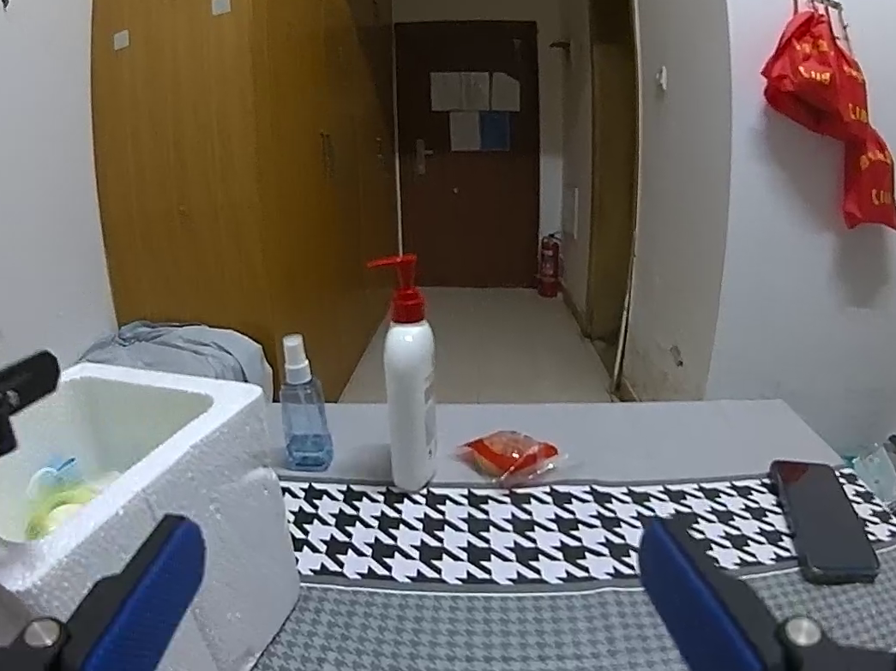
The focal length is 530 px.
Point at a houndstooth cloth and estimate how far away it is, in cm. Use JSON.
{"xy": [506, 558], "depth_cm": 37.5}
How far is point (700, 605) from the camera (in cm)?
7.9
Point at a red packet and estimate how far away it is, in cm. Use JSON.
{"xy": [510, 455], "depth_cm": 46.5}
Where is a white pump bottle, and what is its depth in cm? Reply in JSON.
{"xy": [411, 399], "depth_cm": 42.5}
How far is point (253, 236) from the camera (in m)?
1.43
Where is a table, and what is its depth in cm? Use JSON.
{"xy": [634, 425], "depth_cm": 54.4}
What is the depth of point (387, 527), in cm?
41.6
